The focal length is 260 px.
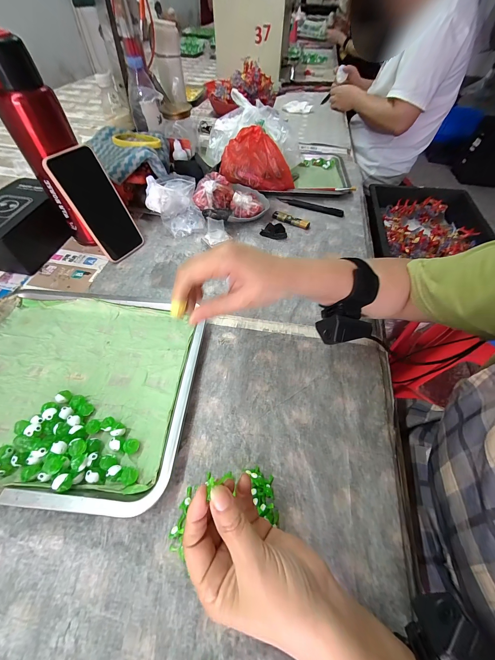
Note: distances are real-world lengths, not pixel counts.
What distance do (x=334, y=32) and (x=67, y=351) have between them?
6.752 feet

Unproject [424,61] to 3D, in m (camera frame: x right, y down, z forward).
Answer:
(0.502, -0.763, 0.727)

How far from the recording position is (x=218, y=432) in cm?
29.6

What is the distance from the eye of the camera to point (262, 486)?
0.261 m

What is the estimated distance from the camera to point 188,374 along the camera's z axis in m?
0.314

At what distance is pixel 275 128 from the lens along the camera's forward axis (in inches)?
23.55

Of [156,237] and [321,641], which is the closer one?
[321,641]

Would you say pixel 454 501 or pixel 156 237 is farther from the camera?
pixel 156 237

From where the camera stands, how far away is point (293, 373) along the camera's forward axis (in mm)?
339

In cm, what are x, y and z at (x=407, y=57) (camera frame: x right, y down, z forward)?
(47.2, -80.5, 75.6)

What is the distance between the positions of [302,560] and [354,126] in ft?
4.279

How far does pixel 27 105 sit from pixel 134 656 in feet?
1.949

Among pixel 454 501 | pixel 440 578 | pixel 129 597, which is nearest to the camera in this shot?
pixel 129 597

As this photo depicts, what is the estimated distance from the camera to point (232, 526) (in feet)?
0.564

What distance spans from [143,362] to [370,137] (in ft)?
3.717

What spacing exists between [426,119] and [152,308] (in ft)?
3.540

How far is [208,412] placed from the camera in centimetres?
30.8

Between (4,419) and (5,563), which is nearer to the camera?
(5,563)

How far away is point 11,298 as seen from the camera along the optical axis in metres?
0.380

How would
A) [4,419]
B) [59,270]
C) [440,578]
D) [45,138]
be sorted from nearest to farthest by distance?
[440,578] < [4,419] < [45,138] < [59,270]

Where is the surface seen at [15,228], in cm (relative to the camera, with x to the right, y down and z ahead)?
(-36.5, -15.9, 40.4)

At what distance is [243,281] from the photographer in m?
0.220

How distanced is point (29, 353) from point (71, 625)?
295mm
